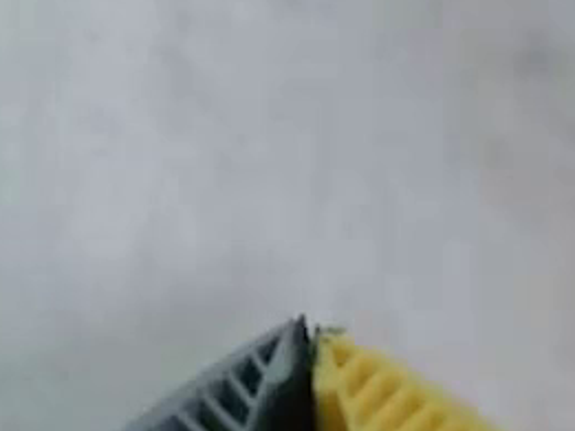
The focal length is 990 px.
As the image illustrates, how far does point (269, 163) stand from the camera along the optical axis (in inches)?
6.44

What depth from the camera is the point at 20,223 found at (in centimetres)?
17.0

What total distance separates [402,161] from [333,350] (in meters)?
0.047

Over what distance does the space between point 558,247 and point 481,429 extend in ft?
0.171

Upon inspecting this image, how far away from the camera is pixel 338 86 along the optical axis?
164 mm

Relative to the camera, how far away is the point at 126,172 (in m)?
0.168

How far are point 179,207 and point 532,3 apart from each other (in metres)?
0.067

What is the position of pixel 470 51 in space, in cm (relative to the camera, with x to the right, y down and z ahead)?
(3.0, -2.7, 16.1)

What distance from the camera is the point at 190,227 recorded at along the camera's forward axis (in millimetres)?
163

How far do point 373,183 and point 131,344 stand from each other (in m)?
0.046

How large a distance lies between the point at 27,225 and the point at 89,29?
0.118ft

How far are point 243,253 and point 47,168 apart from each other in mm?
38

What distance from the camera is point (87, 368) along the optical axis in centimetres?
16.0

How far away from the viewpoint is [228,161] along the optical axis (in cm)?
16.5

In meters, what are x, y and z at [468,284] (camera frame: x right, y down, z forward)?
(0.028, 0.011, 0.151)

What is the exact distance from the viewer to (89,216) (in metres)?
0.168

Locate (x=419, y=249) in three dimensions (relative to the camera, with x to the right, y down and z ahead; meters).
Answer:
(0.021, 0.005, 0.154)

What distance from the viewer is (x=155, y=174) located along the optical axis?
0.167 metres
